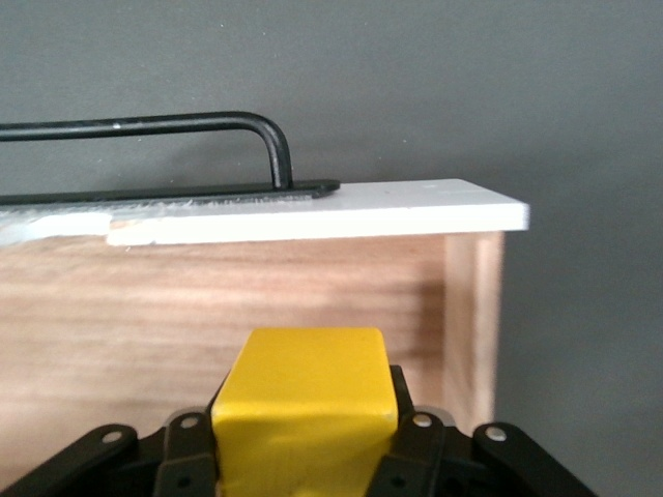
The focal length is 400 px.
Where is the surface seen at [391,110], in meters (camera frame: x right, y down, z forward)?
(0.042, -0.104, 0.298)

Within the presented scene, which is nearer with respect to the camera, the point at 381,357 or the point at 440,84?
the point at 381,357

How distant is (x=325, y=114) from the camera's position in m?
0.30

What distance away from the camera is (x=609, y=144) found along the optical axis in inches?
11.98

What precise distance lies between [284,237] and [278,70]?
7.91 inches

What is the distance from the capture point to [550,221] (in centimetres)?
32.2

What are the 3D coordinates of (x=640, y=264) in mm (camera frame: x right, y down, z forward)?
(257, 12, 332)

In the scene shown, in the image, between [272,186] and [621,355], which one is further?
[621,355]

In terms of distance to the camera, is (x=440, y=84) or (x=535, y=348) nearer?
(x=440, y=84)

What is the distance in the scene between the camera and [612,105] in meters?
0.30

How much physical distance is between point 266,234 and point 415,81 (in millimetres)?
212

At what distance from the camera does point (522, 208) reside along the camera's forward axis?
0.13m

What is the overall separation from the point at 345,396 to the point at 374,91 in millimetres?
244

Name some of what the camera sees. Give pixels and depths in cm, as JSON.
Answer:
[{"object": "yellow block", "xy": [307, 400], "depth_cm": 10.5}, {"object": "black bar handle", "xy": [186, 129], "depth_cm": 16.1}, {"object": "open drawer", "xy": [260, 300], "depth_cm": 22.0}]

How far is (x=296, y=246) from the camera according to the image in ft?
0.69

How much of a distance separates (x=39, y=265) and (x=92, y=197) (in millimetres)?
80

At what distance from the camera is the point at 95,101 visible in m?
0.30

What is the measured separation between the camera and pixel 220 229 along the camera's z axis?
0.14m
